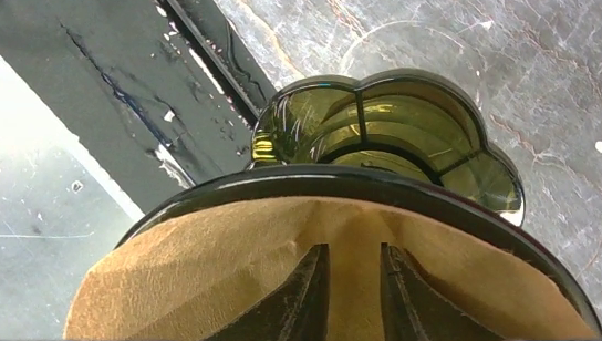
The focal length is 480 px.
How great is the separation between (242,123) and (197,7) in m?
0.073

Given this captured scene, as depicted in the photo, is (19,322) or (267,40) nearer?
(267,40)

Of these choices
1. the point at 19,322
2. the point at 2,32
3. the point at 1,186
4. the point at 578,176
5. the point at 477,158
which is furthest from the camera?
the point at 19,322

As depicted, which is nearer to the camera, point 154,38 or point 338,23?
point 338,23

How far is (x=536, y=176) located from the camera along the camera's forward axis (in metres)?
0.277

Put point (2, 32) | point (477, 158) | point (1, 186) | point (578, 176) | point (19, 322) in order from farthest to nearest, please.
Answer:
point (19, 322), point (1, 186), point (2, 32), point (578, 176), point (477, 158)

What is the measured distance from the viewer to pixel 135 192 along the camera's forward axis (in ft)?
1.177

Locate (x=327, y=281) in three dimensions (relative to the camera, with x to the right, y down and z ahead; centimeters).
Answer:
(0.7, 2.9, 12.2)

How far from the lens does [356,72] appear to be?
11.09 inches

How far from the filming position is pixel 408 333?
0.260 ft

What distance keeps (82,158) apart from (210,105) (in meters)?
0.112

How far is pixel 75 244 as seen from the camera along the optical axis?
0.399 metres

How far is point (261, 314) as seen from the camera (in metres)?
0.090

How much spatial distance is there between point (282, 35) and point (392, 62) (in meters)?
0.065

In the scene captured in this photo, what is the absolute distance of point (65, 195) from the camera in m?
0.379

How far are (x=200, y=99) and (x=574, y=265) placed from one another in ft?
0.879

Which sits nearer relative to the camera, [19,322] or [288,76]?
[288,76]

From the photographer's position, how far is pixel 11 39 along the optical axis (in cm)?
33.1

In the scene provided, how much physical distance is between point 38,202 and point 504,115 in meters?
0.345

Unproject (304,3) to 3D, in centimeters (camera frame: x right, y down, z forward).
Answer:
(0.3, -9.2, 27.3)

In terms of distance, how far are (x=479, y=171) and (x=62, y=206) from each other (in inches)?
13.38

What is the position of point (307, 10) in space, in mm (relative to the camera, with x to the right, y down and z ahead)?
(5, -89, 274)

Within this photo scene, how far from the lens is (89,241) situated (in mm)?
395
